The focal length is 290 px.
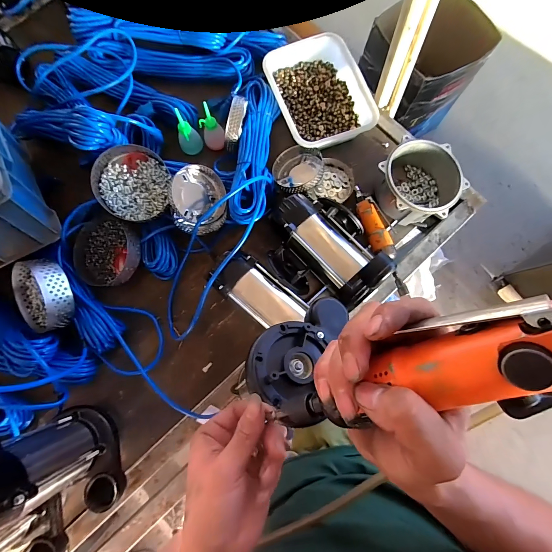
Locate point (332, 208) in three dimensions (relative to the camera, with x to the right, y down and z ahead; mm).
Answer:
(105, -123, 541)

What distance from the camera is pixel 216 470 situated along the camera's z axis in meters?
0.239

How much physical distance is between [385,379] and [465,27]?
1643 mm

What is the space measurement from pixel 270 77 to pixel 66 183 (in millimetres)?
514

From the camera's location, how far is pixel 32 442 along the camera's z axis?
412mm

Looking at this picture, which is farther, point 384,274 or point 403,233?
point 403,233

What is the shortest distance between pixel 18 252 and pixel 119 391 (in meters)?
0.320

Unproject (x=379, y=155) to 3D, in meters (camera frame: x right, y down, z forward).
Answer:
(0.234, -0.271, 0.661)

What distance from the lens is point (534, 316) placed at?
0.125 meters

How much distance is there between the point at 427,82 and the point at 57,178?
1302 millimetres

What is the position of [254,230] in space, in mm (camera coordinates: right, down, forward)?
(-45, -97, 616)

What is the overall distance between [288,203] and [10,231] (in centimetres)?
48.3

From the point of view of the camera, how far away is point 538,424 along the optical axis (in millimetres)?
1341

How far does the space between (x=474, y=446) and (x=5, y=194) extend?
1.922m

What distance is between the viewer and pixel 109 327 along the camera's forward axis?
1.827ft

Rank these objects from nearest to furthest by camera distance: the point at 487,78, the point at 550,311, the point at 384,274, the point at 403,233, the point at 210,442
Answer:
the point at 550,311 < the point at 210,442 < the point at 384,274 < the point at 403,233 < the point at 487,78

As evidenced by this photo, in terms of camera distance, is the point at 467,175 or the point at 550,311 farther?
the point at 467,175

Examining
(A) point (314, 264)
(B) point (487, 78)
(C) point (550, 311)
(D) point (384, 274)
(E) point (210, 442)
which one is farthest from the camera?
(B) point (487, 78)

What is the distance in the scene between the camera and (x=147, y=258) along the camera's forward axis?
59.4 cm

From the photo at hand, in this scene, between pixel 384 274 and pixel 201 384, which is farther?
pixel 201 384

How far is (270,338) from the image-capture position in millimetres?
350

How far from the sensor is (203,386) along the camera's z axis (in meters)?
0.574

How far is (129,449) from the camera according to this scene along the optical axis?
55.6 cm
